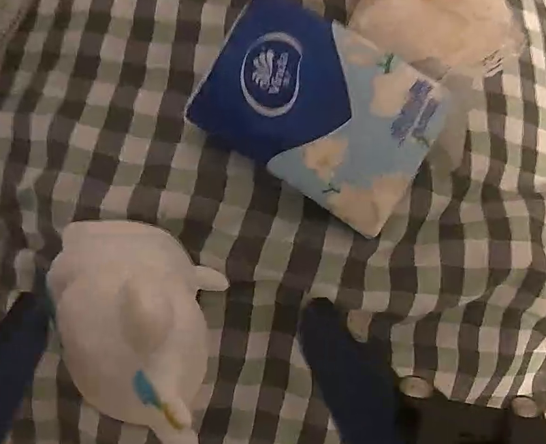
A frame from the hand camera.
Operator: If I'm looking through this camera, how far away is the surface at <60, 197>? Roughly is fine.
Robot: About 15 cm
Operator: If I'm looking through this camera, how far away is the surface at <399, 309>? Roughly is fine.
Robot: About 14 cm
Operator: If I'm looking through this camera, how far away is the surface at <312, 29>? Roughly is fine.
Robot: About 12 cm
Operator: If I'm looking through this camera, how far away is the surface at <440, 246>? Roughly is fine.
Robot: About 14 cm
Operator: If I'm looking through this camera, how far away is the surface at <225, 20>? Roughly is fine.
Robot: About 15 cm
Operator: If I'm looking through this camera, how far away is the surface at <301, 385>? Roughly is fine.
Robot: About 14 cm
